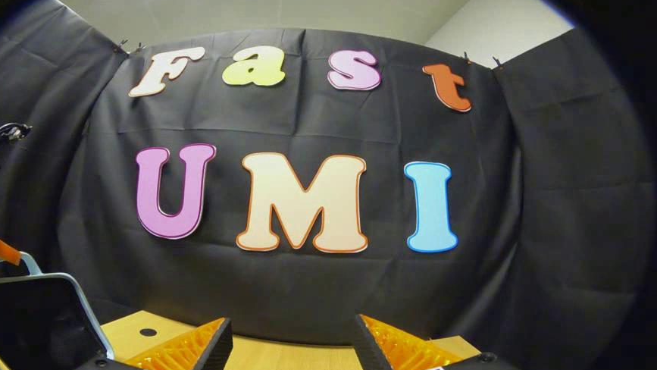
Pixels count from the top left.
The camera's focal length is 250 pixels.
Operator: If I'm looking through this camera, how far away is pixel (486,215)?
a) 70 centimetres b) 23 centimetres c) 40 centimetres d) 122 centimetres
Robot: a
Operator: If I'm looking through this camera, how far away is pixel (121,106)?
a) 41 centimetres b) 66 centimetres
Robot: b
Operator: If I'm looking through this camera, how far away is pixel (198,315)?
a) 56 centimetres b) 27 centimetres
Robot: a
